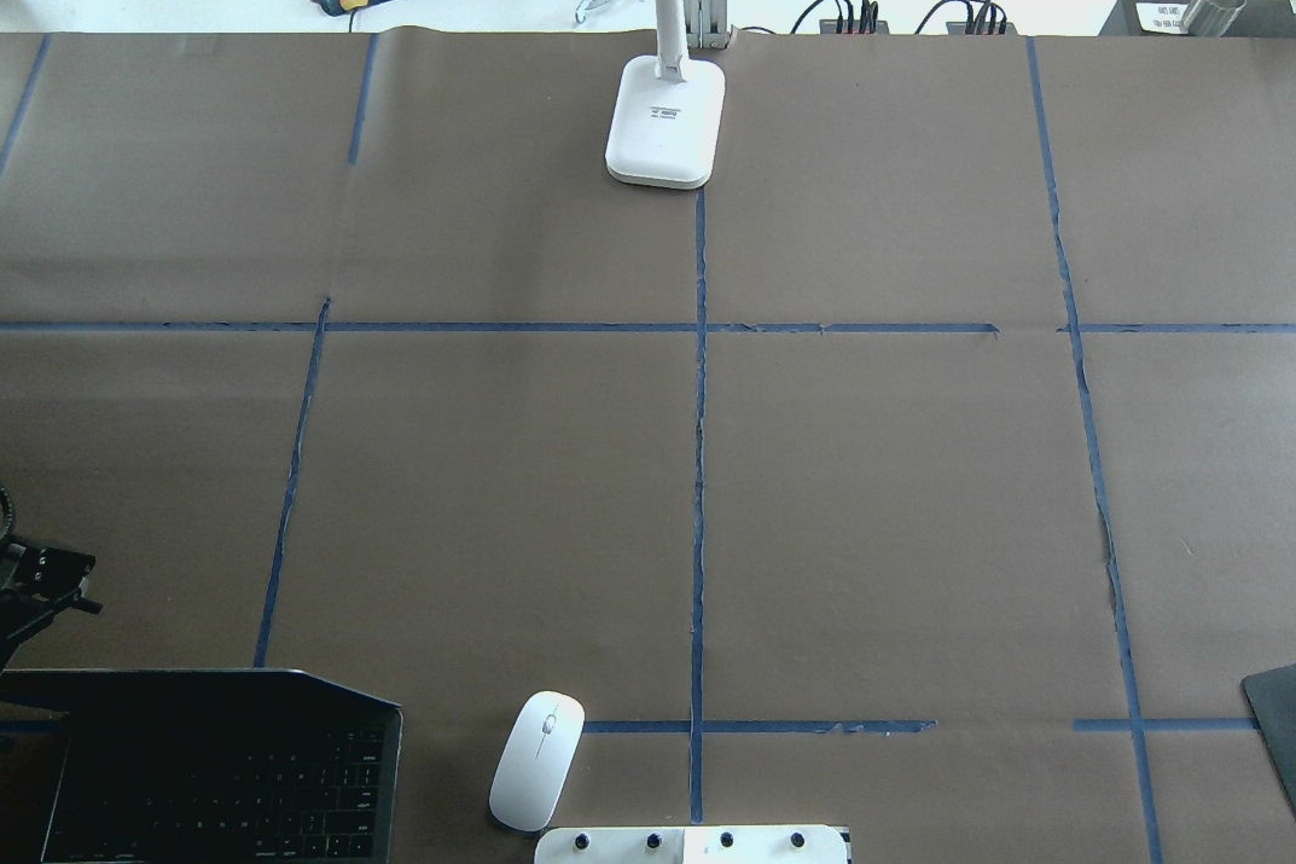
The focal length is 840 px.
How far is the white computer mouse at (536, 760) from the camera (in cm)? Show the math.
Actual span ~ 11.6 cm
Endpoints: (512, 827), (559, 693)
Span in pixels = sqrt((559 - 512)**2 + (827 - 693)**2) = 142 px
Distance = focal length * actual span / span in pixels = 840 * 11.6 / 142 = 68.6 cm
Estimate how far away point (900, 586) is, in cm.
79.7
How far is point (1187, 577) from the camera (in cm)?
80.5
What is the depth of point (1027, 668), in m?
0.775
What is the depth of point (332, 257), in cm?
92.5
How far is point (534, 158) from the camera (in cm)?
97.2
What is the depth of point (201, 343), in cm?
88.9
